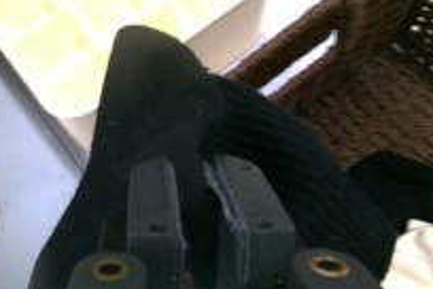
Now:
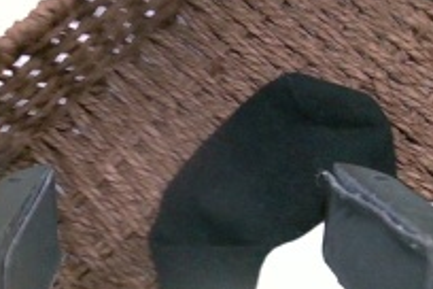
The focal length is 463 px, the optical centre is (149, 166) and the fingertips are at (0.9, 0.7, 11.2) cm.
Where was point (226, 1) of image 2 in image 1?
[341, 101]
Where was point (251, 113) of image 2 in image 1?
[358, 170]
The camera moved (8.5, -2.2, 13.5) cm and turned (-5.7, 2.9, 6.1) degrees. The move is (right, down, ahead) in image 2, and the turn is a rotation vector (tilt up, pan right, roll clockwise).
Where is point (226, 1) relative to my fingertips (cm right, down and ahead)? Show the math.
Same point in image 1: (341, 101)
Lens distortion: small
Corrected for the turn = (341, 101) rotated by (5.7, -2.9, -6.1) degrees = (307, 36)
Parallax in x = 307 - 226 = 81 px
Pixels from centre = 307 - 149 = 158 px
Depth = (focal length * move right - pixels from centre * move ahead) / parallax = (463 * 8.5 - 158 * 13.5) / 81 = (3935.5 - 2133) / 81 = 1802.5 / 81 = 22.3 cm
Right of the camera = (x - centre x) * depth / focal length = (226 - 149) * 22.3 / 463 = 3.7 cm
Down from the camera = (y - centre y) * depth / focal length = (1 - 166) * 22.3 / 463 = -7.9 cm
From the fingertips = (right, down, depth) - fingertips = (3.7, -7.9, 22.3) - (0.9, 0.7, 11.2) = (2.8, -8.6, 11.1) cm
Is that point where the fingertips would close? no
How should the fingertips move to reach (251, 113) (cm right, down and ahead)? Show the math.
Same point in image 1: (358, 170)
Lens distortion: small
Corrected for the turn = (358, 170) rotated by (5.7, -2.9, -6.1) degrees = (328, 104)
Parallax in x = 328 - 251 = 77 px
Pixels from centre = 328 - 149 = 179 px
Depth = (focal length * move right - pixels from centre * move ahead) / parallax = (463 * 8.5 - 179 * 13.5) / 77 = (3935.5 - 2416.5) / 77 = 1519 / 77 = 19.7 cm
Right of the camera = (x - centre x) * depth / focal length = (251 - 149) * 19.7 / 463 = 4.3 cm
Down from the camera = (y - centre y) * depth / focal length = (113 - 166) * 19.7 / 463 = -2.3 cm
From the fingertips = (right, down, depth) - fingertips = (4.3, -2.3, 19.7) - (0.9, 0.7, 11.2) = (3.4, -3.0, 8.5) cm
Is that point where the fingertips would close? no
